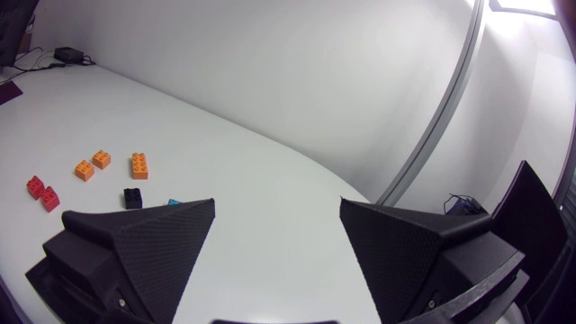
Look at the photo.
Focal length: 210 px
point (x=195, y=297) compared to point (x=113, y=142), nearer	point (x=195, y=297)
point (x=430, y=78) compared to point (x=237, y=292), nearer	point (x=237, y=292)
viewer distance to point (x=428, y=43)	0.634 m
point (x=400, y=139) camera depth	0.836 m
